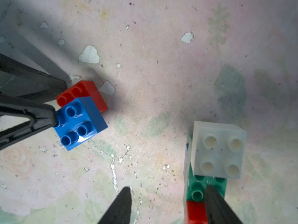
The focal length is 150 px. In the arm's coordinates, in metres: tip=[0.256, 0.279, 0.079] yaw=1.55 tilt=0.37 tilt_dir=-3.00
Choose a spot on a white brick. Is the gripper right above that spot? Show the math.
White brick: at (218, 151)
Going straight down, the gripper lands at: (169, 150)
Gap right in the picture ≈ 0.034 m
Gap up in the picture ≈ 0.024 m
Picture right, in the arm's axes = (cos(yaw), sin(yaw)) = (cos(1.55), sin(1.55)) = (0.021, 1.000)
Picture up, in the arm's axes = (-sin(yaw), cos(yaw)) = (-1.000, 0.021)
Move = gap right × picture right + gap up × picture up = 0.034 × (0.021, 1.000) + 0.024 × (-1.000, 0.021) = (-0.023, 0.035) m
New position = tip + move = (0.256, 0.279) + (-0.023, 0.035) = (0.233, 0.314) m
Length of the move = √((-0.023)² + 0.035²) = 0.042 m
Lined up (within 0.02 m)? 0.042 ≥ 0.02, so no
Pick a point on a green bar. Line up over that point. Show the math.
Green bar: at (197, 186)
Going straight down, the gripper lands at: (169, 150)
Gap right in the picture ≈ 0.024 m
Gap up in the picture ≈ -0.012 m
Picture right, in the arm's axes = (cos(yaw), sin(yaw)) = (cos(1.55), sin(1.55)) = (0.021, 1.000)
Picture up, in the arm's axes = (-sin(yaw), cos(yaw)) = (-1.000, 0.021)
Move = gap right × picture right + gap up × picture up = 0.024 × (0.021, 1.000) + (-0.012) × (-1.000, 0.021) = (0.013, 0.024) m
New position = tip + move = (0.256, 0.279) + (0.013, 0.024) = (0.269, 0.303) m
Length of the move = √(0.013² + 0.024²) = 0.027 m
Lined up before the move (within 0.02 m)? 0.027 ≥ 0.02, so no
